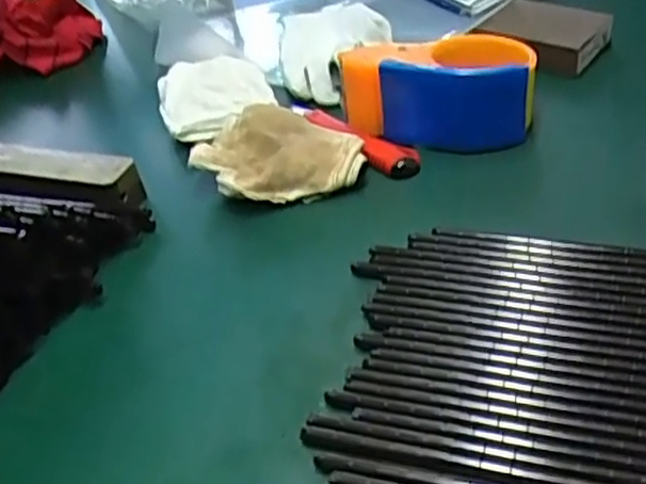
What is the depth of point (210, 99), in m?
0.563
